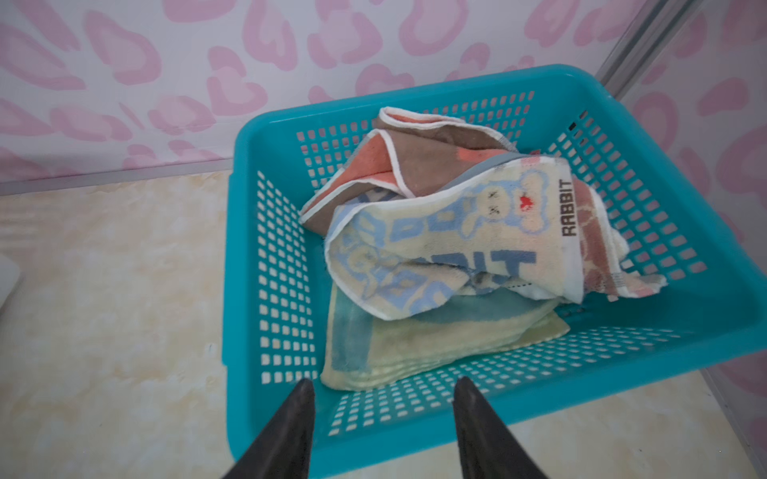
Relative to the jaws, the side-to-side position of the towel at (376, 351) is 0.2 cm to the left.
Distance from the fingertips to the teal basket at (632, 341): 20.1 cm.
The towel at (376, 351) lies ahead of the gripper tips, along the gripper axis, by 11.4 cm.
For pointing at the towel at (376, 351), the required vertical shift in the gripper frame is down.
